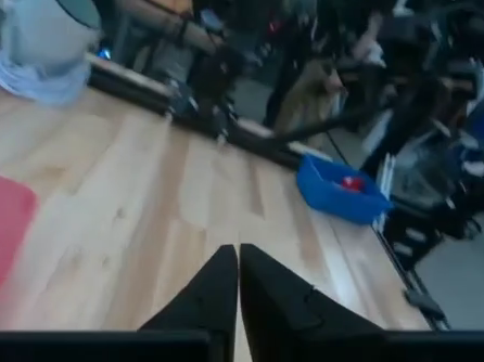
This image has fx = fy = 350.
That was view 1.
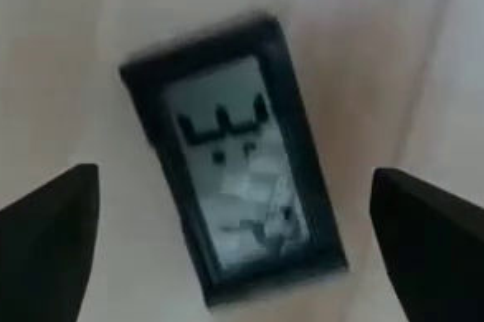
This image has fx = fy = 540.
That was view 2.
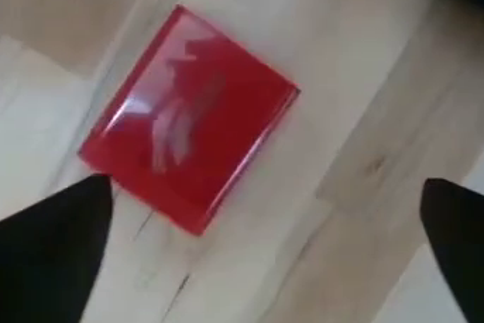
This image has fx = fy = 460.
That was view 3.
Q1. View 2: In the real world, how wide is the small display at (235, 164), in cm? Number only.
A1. 3.4

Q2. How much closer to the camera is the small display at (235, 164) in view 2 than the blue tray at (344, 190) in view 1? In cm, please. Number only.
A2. 46.1

